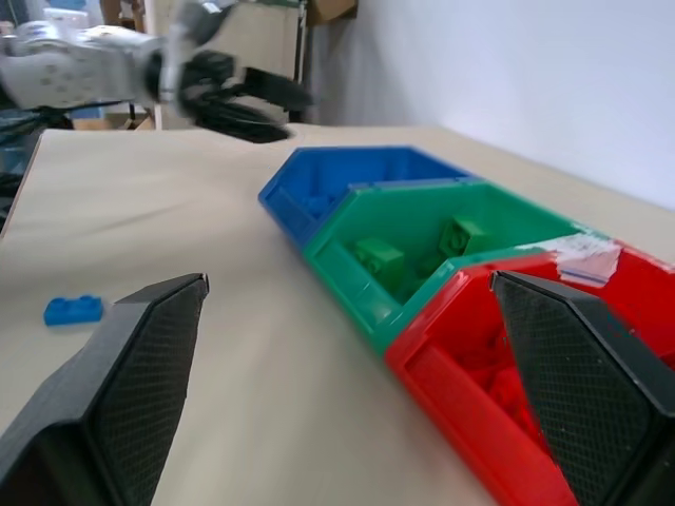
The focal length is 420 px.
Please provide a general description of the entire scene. A pale tabletop holds a row of blue, green and red bins, with blocks visible inside them and a single blue block lying on the open surface to the left. The dark jaws of a gripper frame the foreground, and another robot arm with a black gripper extends over the table at the upper left. A plain, light-coloured wall stands behind the table on the right.
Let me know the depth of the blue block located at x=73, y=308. 27.0 centimetres.
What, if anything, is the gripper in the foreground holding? The gripper in the foreground is open and is not holding anything between its jaws.
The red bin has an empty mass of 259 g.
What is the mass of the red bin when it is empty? 259 g
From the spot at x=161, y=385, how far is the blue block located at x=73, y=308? 23.8 centimetres.
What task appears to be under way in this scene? Sorting blocks by colour into bins
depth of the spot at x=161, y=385 7.5 centimetres.
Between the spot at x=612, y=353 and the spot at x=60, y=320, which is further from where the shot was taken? The spot at x=60, y=320.
